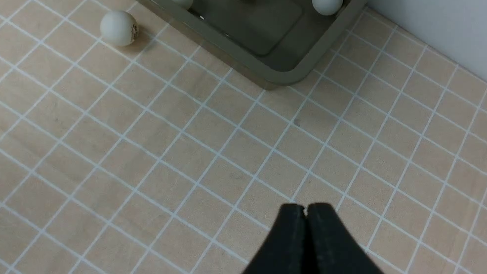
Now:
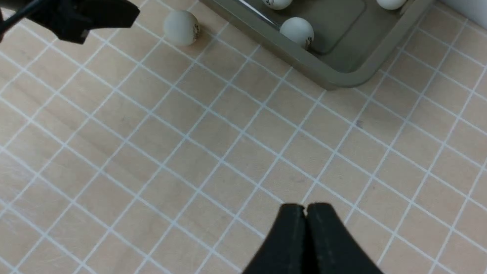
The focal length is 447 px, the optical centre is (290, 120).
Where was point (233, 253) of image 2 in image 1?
[171, 251]
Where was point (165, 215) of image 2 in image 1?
[100, 216]
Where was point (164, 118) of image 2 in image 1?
[100, 118]
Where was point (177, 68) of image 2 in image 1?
[114, 68]
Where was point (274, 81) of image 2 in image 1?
[214, 82]
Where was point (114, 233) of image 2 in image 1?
[46, 235]
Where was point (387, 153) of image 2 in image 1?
[323, 149]
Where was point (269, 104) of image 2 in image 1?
[209, 104]
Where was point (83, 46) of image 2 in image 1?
[15, 46]
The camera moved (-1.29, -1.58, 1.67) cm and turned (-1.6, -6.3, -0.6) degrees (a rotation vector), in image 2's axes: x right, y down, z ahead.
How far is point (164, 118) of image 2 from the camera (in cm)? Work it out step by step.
Match in image 1: (100, 118)
Lens distortion: small
Corrected for the turn = (100, 118) rotated by (1.6, 6.3, 0.6) degrees = (156, 104)
Disparity in y = 104 - 118 = -14 px
Pixels from centre = 104 - 120 = -16 px
Depth = (focal length * move down - pixels from centre * move ahead) / disparity = (447 * (-1.58) - (-16) * 1.67) / (-14) = (-706.26 - (-26.72)) / (-14) = -679.54 / (-14) = 48.5 cm
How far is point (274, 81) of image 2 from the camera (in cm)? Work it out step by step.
Match in image 1: (214, 82)
Lens distortion: small
Corrected for the turn = (214, 82) rotated by (1.6, 6.3, 0.6) degrees = (264, 69)
Disparity in y = 69 - 81 = -12 px
Pixels from centre = 69 - 120 = -51 px
Depth = (focal length * move down - pixels from centre * move ahead) / disparity = (447 * (-1.58) - (-51) * 1.67) / (-12) = (-706.26 - (-85.17)) / (-12) = -621.09 / (-12) = 51.8 cm
